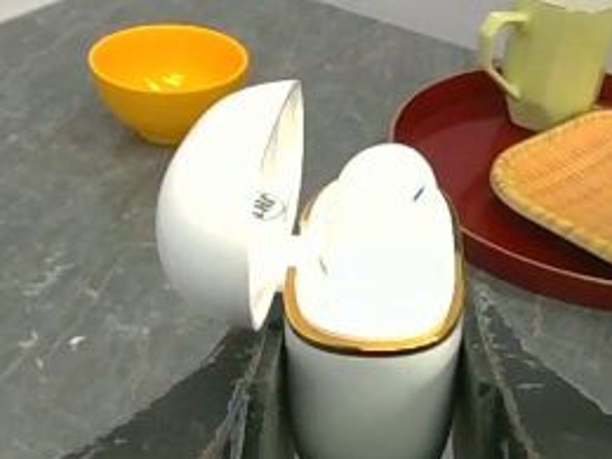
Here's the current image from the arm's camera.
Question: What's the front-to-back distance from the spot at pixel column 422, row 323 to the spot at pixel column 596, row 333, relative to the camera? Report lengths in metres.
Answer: 0.424 metres

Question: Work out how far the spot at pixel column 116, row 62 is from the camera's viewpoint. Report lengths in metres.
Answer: 0.684 metres

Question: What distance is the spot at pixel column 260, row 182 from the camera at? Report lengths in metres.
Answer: 0.118 metres

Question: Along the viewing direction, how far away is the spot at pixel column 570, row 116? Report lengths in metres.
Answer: 0.700 metres

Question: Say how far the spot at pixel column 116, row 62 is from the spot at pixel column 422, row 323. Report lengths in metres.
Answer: 0.610 metres

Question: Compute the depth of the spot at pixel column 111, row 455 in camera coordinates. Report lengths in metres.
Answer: 0.085 metres

